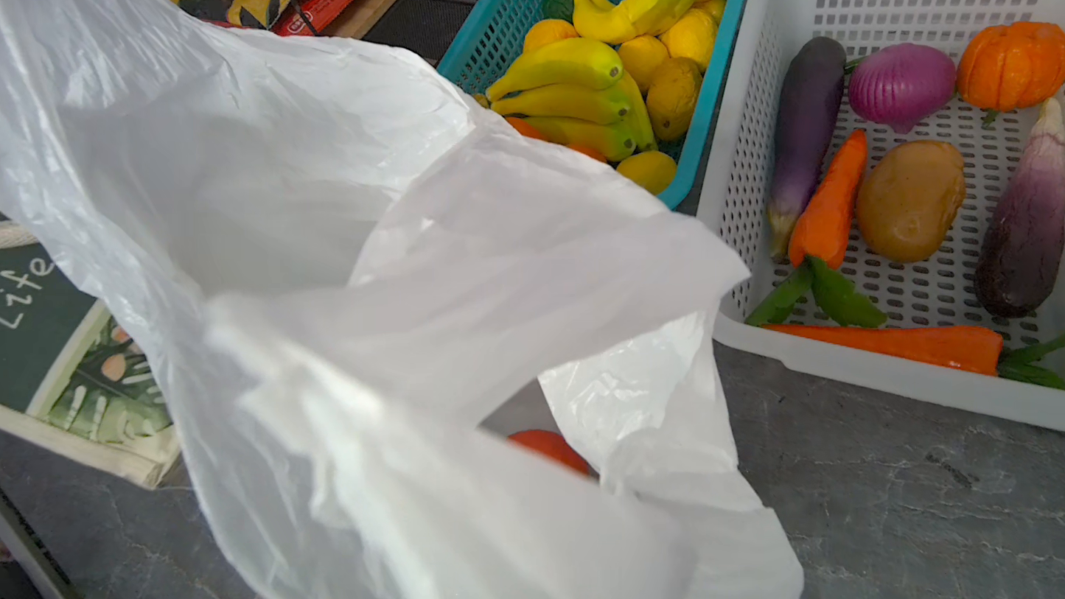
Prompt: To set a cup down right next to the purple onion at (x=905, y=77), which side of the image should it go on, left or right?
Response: Right

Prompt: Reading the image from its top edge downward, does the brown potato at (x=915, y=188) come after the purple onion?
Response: Yes

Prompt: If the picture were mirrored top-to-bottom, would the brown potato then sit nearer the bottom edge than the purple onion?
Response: No

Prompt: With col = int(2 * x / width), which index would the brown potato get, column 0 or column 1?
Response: Column 1

